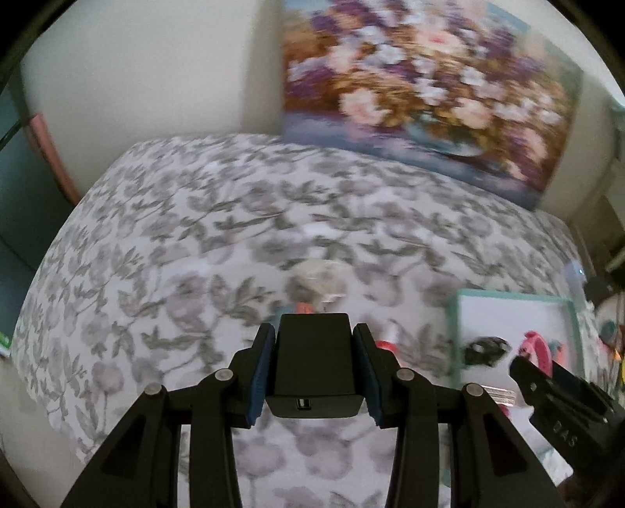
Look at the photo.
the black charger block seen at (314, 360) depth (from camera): 9.5 cm.
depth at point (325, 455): 17.9 cm.
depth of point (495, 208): 35.7 cm.
